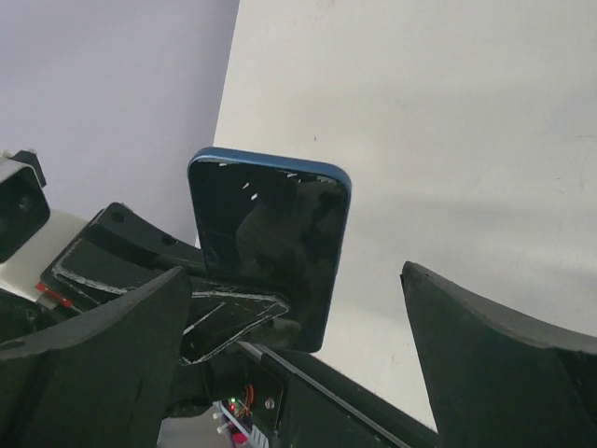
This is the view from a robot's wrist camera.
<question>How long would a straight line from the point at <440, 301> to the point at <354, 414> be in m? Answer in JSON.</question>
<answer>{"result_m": 0.340}</answer>
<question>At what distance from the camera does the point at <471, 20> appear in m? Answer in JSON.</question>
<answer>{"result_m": 0.344}</answer>
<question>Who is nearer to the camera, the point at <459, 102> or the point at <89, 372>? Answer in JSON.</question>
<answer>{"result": "point at <89, 372>"}</answer>
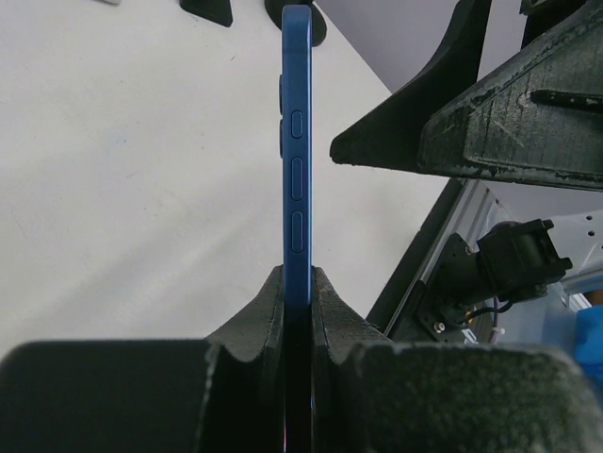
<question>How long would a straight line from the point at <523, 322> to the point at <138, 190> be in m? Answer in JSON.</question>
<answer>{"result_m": 0.603}</answer>
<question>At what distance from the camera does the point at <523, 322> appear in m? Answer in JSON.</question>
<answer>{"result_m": 0.599}</answer>
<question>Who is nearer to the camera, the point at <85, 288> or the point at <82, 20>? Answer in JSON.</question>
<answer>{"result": "point at <85, 288>"}</answer>
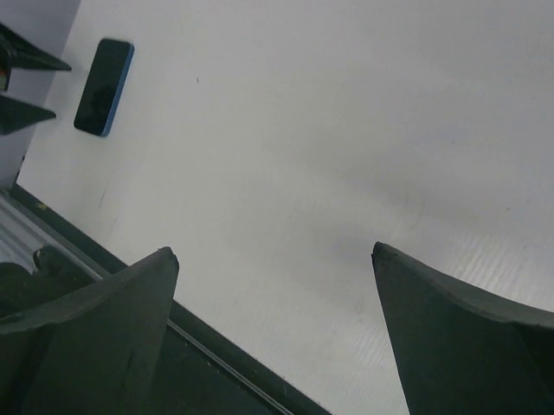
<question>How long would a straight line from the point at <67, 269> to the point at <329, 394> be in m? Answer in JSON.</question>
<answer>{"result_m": 0.413}</answer>
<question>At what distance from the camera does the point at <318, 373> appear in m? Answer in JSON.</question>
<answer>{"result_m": 0.355}</answer>
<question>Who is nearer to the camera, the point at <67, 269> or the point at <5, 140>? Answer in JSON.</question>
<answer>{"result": "point at <67, 269>"}</answer>
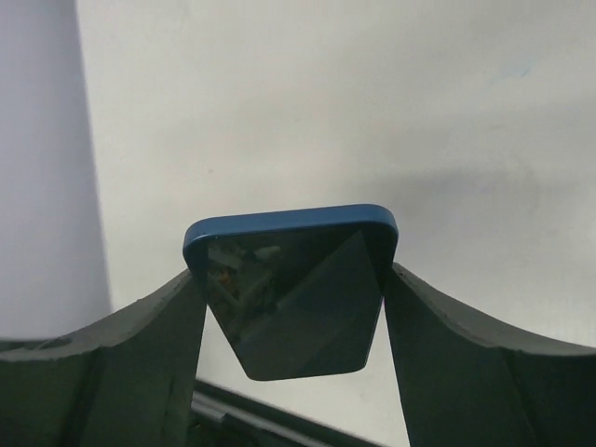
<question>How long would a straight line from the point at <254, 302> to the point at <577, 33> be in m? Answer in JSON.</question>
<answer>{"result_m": 0.247}</answer>
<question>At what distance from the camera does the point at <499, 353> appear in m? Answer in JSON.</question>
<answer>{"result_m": 0.062}</answer>
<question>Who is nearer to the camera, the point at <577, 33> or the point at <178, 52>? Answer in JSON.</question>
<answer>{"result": "point at <577, 33>"}</answer>
